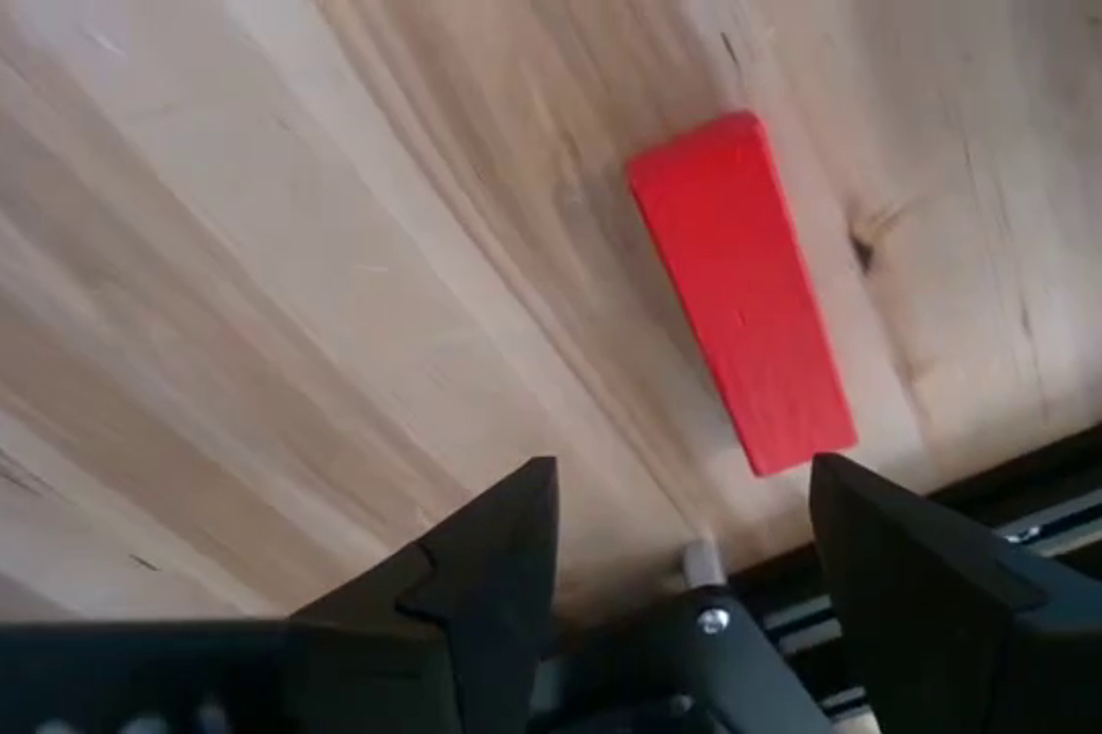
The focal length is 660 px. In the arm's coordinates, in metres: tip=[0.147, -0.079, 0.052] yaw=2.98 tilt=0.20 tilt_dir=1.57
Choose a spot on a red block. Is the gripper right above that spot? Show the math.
Red block: at (741, 290)
Going straight down, the gripper lands at: (663, 298)
Offset right in the picture ~ 0.017 m
Offset up in the picture ~ 0.009 m
Picture right, in the arm's axes = (cos(yaw), sin(yaw)) = (cos(2.98), sin(2.98)) = (-0.987, 0.161)
Picture up, in the arm's axes = (-sin(yaw), cos(yaw)) = (-0.161, -0.987)
Move = offset right * picture right + offset up * picture up = 0.017 * (-0.987, 0.161) + 0.009 * (-0.161, -0.987) = (-0.018, -0.006) m
Target = tip + move = (0.147, -0.079) + (-0.018, -0.006) = (0.129, -0.085) m
Distance to move = sqrt((-0.018)**2 + (-0.006)**2) = 0.019 m
Lined up (within 0.02 m)? 0.019 < 0.02, so yes
